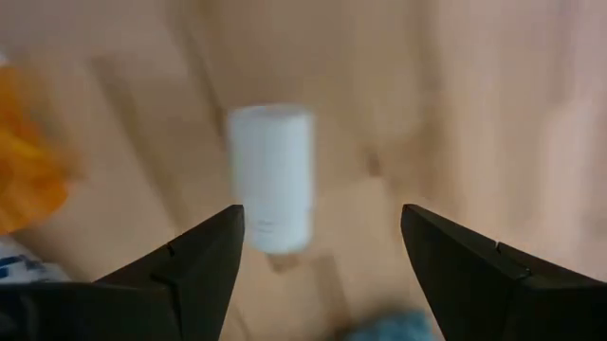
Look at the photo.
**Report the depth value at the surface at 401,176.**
About 21.2 cm.

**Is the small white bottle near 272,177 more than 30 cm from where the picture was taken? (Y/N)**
N.

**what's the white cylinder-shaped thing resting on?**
It's on a light wooden surface.

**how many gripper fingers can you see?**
two

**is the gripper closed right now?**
no, it's open

